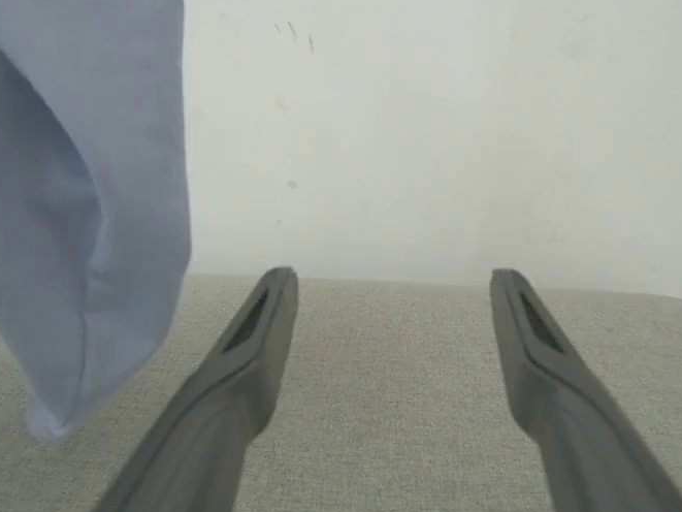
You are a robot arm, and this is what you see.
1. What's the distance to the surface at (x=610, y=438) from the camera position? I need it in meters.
0.064 meters.
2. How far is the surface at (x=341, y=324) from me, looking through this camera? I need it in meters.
0.398 meters.
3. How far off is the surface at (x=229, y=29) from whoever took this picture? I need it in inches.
20.1 inches.
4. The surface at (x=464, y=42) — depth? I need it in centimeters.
48.9 centimeters.
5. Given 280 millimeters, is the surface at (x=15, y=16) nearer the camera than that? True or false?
True.
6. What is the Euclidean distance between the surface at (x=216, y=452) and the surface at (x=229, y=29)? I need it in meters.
0.512 meters.
